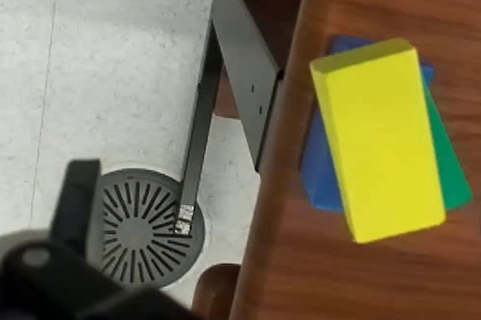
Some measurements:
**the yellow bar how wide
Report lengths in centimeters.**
3.0

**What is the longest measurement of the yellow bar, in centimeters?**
5.9

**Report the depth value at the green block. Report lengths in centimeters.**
23.1

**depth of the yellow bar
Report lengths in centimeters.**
20.8

